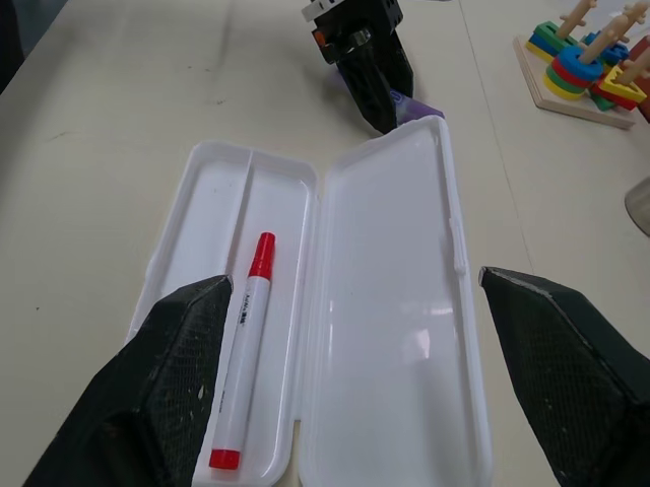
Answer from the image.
In camera coordinates, the lid at pixel x=396, y=334 has a depth of 19 centimeters.
Straight-line distance, the lid at pixel x=396, y=334 to point x=385, y=14: 24 centimeters.
Comparing the red marker at pixel x=245, y=366 and point x=124, y=130, the more distant object is point x=124, y=130.
Given point x=351, y=288 and point x=78, y=19, the farther one from the lens is point x=78, y=19.
Seen from the camera, point x=385, y=14 lies at a depth of 29 centimeters.
The depth of point x=102, y=222 is 23 centimeters.
